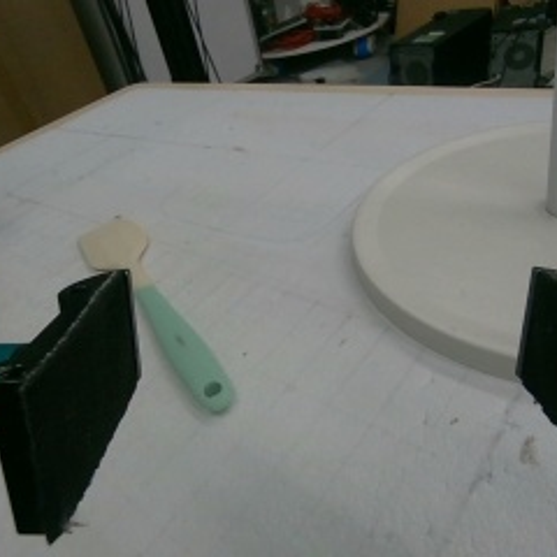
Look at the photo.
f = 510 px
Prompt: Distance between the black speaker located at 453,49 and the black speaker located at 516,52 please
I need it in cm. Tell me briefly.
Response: Estimated: 18.9 cm.

